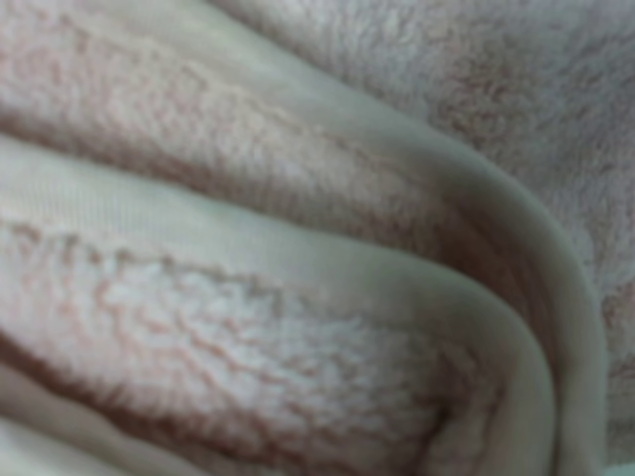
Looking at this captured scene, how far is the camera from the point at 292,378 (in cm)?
11.5

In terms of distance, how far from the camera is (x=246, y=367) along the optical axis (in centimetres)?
11.3

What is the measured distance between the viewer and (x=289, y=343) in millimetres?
116

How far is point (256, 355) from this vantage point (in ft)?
0.380
